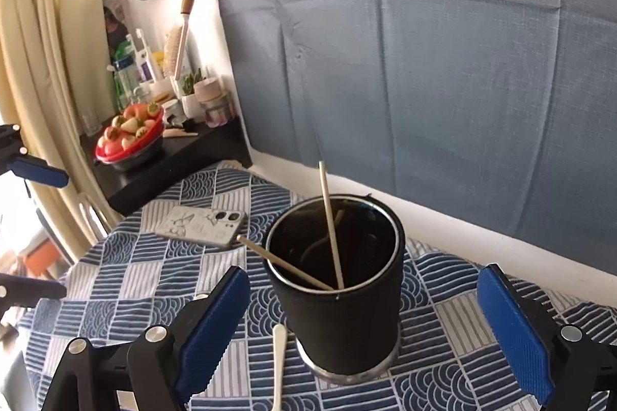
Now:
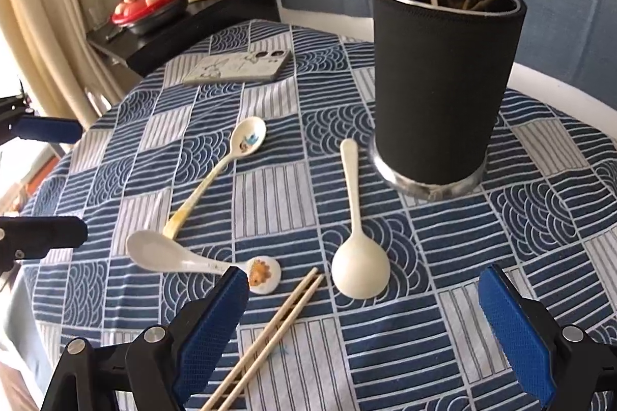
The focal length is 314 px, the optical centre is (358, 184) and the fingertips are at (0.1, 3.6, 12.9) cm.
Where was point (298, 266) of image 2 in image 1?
out of view
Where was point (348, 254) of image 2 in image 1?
out of view
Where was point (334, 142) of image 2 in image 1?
[269, 324]
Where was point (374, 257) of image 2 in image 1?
out of view
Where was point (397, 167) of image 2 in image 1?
[312, 357]
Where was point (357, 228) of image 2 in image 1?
[278, 403]
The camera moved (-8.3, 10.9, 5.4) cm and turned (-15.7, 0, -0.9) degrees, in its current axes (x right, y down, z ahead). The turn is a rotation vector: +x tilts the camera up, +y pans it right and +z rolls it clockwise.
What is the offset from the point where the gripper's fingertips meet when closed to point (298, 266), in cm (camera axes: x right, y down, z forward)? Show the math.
Same point in image 1: out of view, so can't triangulate
Depth by eye ≈ 23.3 cm
Right of the camera ≈ -4.7 cm
Down from the camera ≈ 6.3 cm
From the fingertips = (right, down, depth) − fingertips = (-4.7, 6.3, 23.3) − (0.1, 3.6, 12.9) = (-4.8, 2.7, 10.4) cm
Between the fingers? no
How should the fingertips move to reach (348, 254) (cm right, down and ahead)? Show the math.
Same point in image 1: out of view, so can't triangulate
Depth by eye ≈ 22.3 cm
Right of the camera = (x − centre x) × depth ÷ focal length = (348 − 358) × 22.3 ÷ 314 = -0.7 cm
Down from the camera = (y − centre y) × depth ÷ focal length = (254 − 184) × 22.3 ÷ 314 = 5.0 cm
From the fingertips = (right, down, depth) − fingertips = (-0.7, 5.0, 22.3) − (0.1, 3.6, 12.9) = (-0.8, 1.4, 9.4) cm
Between the fingers? no
